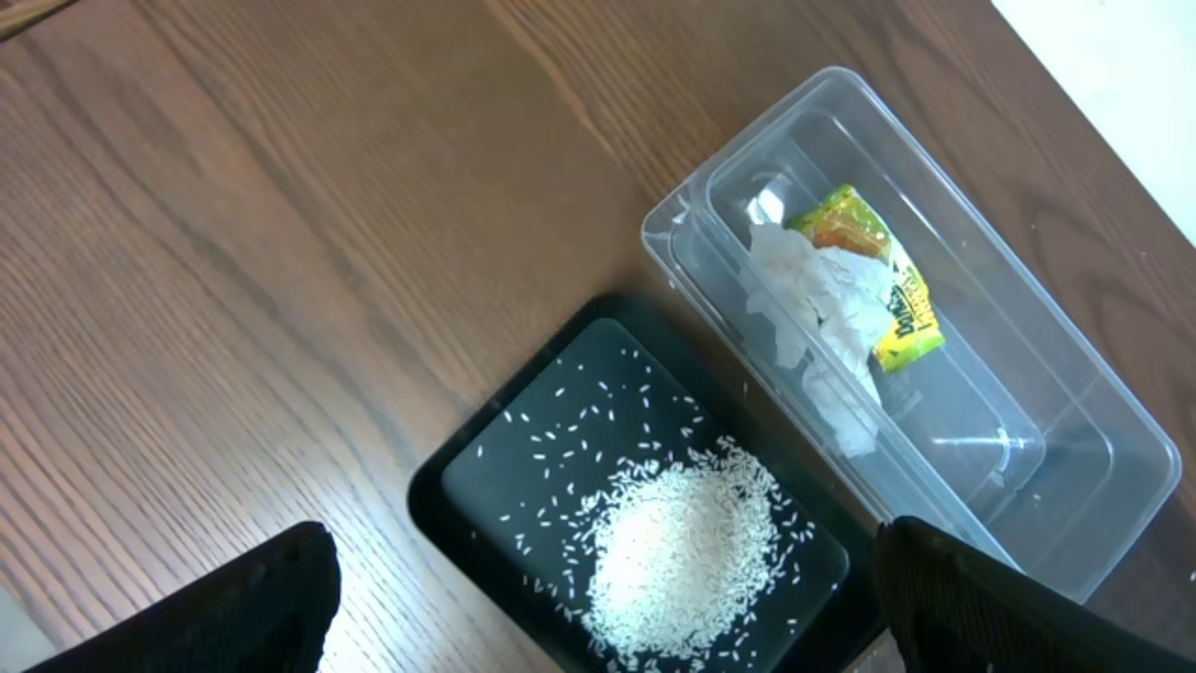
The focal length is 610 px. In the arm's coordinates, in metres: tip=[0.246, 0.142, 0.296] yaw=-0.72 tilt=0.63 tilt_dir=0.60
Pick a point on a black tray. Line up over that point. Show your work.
Black tray: pixel (617, 346)
Going straight down, the gripper lands at: (514, 458)
Gap right in the image: about 0.067 m
Gap up in the image: about 0.074 m
Image right, in the arm's axes = (cos(yaw), sin(yaw)) = (cos(-0.72), sin(-0.72)) = (0.752, -0.659)
Image up, in the arm's axes = (-sin(yaw), cos(yaw)) = (0.659, 0.752)
Move = gap right * image right + gap up * image up = 0.067 * (0.752, -0.659) + 0.074 * (0.659, 0.752) = (0.099, 0.011) m
Target = tip + move = (0.246, 0.142) + (0.099, 0.011) = (0.345, 0.153) m
Length of the move = sqrt(0.099^2 + 0.011^2) = 0.100 m
Lined up before moving (within 0.02 m)? 0.100 >= 0.02, so no
